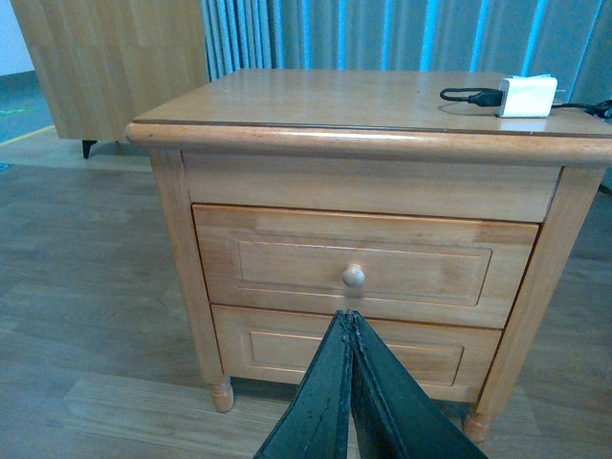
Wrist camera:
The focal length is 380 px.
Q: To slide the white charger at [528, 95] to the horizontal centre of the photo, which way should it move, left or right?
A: left
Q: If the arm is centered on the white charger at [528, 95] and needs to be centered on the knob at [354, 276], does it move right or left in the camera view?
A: left
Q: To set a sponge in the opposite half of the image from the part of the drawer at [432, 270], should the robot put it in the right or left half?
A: left
